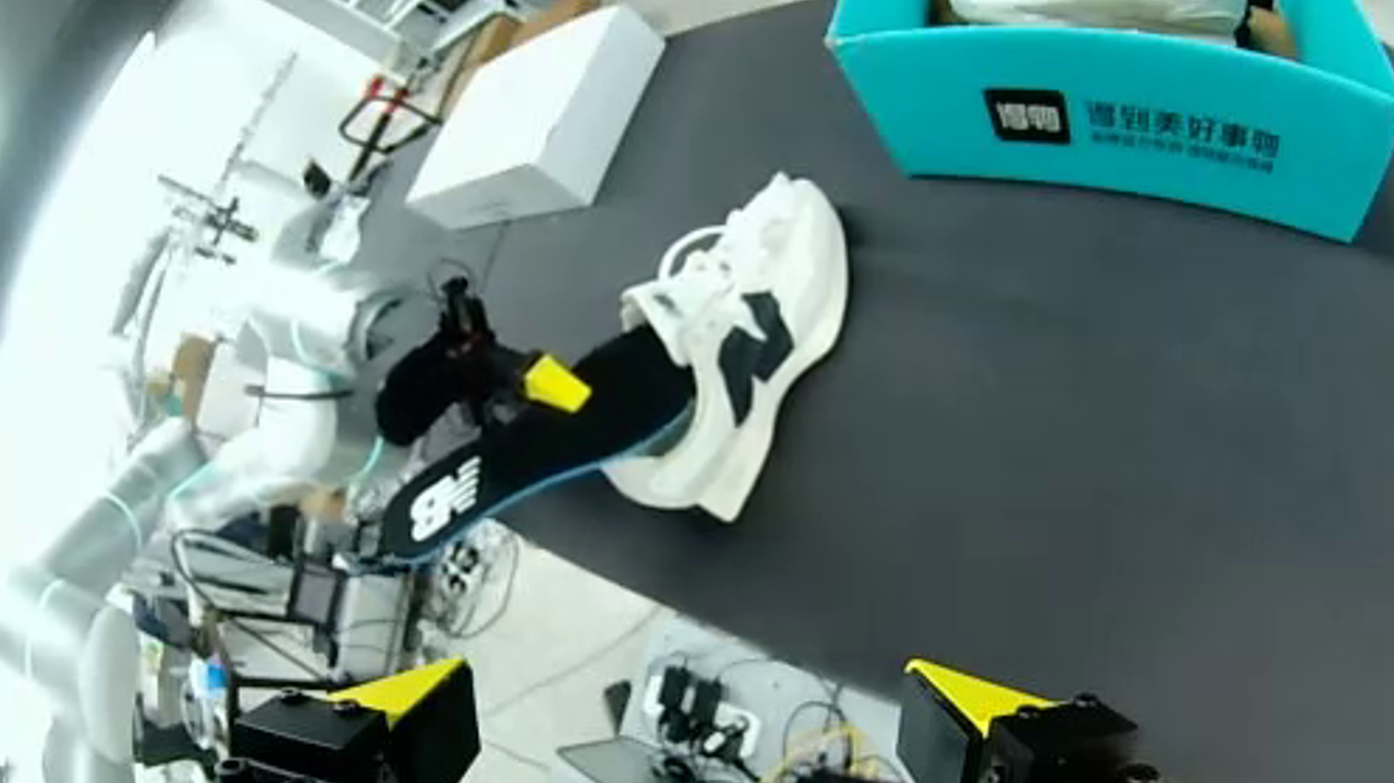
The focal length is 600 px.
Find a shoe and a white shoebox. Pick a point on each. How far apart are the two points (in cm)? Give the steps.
Shoe: at (747, 297), depth ≈ 42.0 cm
White shoebox: at (528, 142), depth ≈ 63.0 cm
Gap across the image ≈ 35.8 cm
Depth gap = 63.0 − 42.0 = 21.0 cm
Total distance = √(gap across the image² + depth gap²) = √(35.8² + 21.0²) = 41.5 cm
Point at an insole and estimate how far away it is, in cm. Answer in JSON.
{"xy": [640, 404], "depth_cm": 39.0}
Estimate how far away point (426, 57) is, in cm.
393.7
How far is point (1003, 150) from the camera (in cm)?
35.5
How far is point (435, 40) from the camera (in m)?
3.92
